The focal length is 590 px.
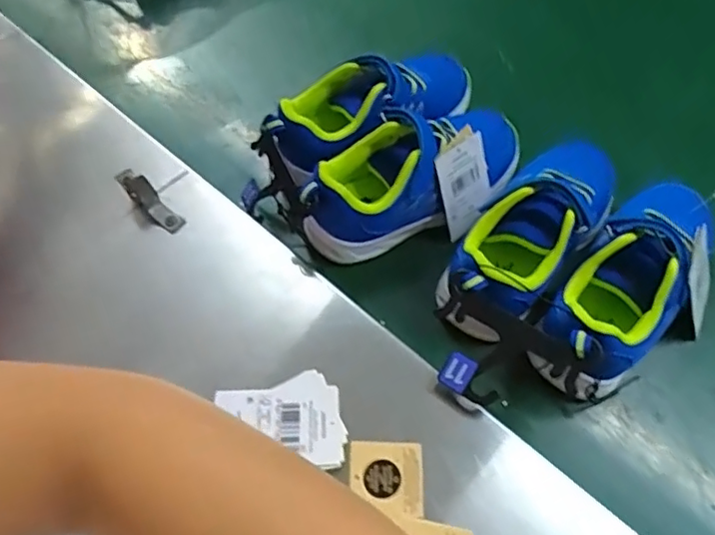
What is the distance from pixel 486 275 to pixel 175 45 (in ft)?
1.392

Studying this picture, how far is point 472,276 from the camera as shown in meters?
0.383

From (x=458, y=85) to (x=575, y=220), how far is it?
0.628ft

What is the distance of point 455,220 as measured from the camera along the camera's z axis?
0.477 m

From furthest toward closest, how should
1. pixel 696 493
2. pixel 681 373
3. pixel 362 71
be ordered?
pixel 362 71, pixel 681 373, pixel 696 493

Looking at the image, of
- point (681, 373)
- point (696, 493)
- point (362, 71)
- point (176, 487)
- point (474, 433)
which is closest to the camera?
point (176, 487)

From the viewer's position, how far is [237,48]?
60.4cm

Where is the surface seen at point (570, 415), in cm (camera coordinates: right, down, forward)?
(14.8, 10.3, 40.9)

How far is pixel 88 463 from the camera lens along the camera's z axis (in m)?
0.199

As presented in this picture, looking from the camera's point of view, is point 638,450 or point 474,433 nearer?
point 638,450

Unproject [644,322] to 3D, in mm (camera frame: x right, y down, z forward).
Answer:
(187, 36, 383)

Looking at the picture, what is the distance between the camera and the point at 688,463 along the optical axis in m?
0.396

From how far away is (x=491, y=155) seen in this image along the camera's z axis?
19.08 inches

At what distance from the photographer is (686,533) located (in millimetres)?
363

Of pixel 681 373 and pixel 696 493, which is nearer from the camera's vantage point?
pixel 696 493

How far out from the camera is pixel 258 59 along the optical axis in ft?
1.991

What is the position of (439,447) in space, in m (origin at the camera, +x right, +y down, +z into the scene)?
(0.119, 0.261, 0.851)

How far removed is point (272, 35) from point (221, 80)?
7.2 cm

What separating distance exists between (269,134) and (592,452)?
1.089 ft

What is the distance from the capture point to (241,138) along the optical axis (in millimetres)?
537

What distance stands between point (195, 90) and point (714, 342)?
1.615 feet

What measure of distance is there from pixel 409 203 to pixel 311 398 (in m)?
0.164

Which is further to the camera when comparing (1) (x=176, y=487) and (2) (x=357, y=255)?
(2) (x=357, y=255)
